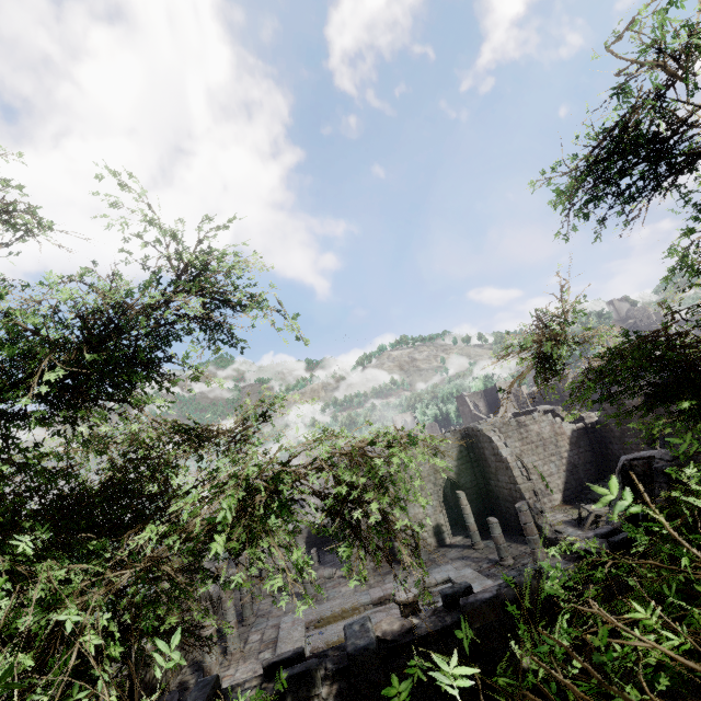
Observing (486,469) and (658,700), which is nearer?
(658,700)

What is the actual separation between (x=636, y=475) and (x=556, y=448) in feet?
73.1

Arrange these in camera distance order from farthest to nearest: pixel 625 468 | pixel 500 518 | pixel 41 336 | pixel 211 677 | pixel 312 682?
pixel 500 518 → pixel 625 468 → pixel 211 677 → pixel 312 682 → pixel 41 336

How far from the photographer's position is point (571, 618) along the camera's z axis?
578 cm

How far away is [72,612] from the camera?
88.9 inches

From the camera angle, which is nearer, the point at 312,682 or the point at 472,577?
the point at 312,682

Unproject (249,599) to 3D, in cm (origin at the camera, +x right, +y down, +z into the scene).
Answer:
(-565, 1391, 1956)

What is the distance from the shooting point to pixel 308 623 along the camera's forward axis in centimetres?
1691

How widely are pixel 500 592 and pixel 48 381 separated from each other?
7264 mm

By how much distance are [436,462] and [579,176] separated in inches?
115

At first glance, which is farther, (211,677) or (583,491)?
(583,491)

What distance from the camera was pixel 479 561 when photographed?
1948 cm

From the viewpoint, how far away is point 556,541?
18125mm

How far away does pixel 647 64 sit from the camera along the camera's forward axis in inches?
101

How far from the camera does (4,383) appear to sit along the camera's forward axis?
112 inches

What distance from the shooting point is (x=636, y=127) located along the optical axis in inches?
123

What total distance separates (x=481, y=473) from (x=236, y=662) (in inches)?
712

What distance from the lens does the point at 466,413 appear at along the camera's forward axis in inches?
1919

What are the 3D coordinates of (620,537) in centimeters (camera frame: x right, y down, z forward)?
(480, 332, 623)

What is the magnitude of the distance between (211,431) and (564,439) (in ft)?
92.8

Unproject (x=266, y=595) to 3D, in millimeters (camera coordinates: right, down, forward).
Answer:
(-5554, 16228, 23234)

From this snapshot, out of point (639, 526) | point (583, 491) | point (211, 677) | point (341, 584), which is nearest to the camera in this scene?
point (211, 677)

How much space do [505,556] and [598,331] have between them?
16798mm
